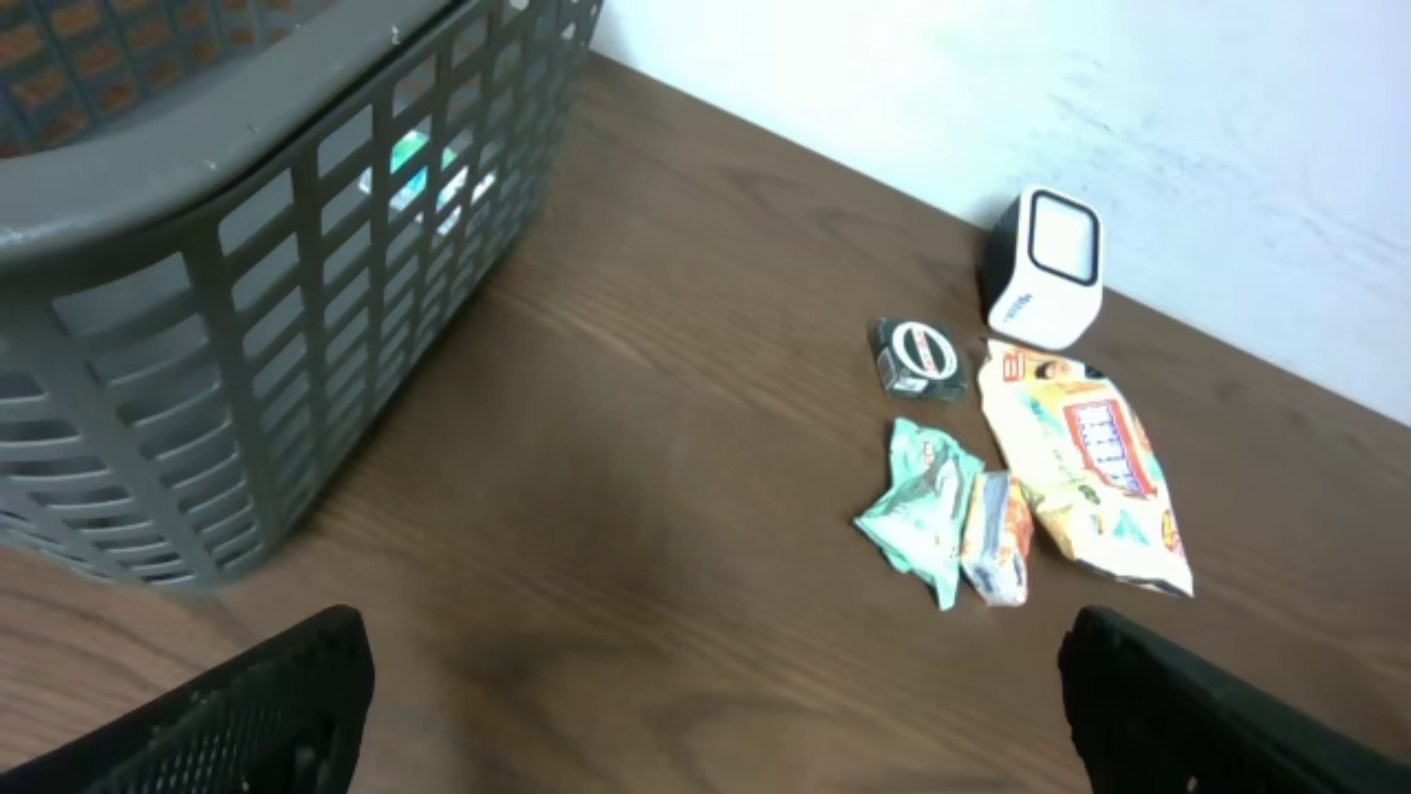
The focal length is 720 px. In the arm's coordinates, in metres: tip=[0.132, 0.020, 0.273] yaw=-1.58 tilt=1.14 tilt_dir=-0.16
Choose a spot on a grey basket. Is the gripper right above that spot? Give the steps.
Grey basket: at (228, 301)
Spot straight below the gripper: below the image
Offset right in the image ≈ -0.103 m
Offset up in the image ≈ 0.093 m
Image right, in the arm's axes = (cos(yaw), sin(yaw)) = (cos(-1.58), sin(-1.58)) = (-0.009, -1.000)
Image up, in the arm's axes = (-sin(yaw), cos(yaw)) = (1.000, -0.009)
Move = offset right × image right + offset up × image up = -0.103 × (-0.009, -1.000) + 0.093 × (1.000, -0.009) = (0.094, 0.102) m
Goal = tip + move = (0.132, 0.020) + (0.094, 0.102) = (0.226, 0.122) m
Length of the move = √(0.094² + 0.102²) = 0.139 m
Lined up (within 0.02 m)? 0.139 ≥ 0.02, so no
